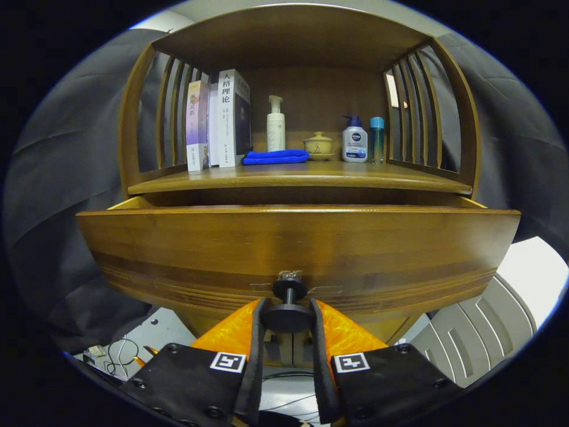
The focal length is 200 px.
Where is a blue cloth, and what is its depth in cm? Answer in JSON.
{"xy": [289, 156], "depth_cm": 38.8}
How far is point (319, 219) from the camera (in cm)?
13.1
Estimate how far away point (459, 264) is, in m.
0.139
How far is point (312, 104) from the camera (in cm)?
46.0
